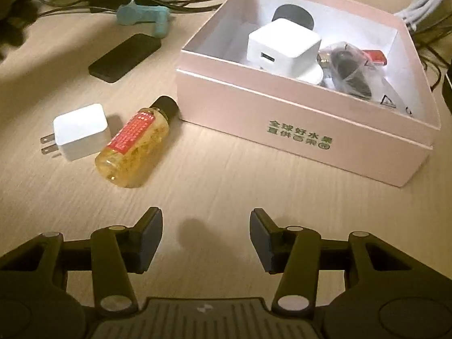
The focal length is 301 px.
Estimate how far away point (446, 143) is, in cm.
24.1
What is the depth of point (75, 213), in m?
0.192
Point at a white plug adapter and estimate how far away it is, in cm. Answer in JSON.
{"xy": [79, 131], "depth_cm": 21.2}
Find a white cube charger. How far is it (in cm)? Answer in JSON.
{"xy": [283, 53], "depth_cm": 21.2}
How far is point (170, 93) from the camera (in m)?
0.272
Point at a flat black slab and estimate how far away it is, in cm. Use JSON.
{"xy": [125, 57], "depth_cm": 30.4}
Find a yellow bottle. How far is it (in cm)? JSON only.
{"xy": [135, 142], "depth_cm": 20.2}
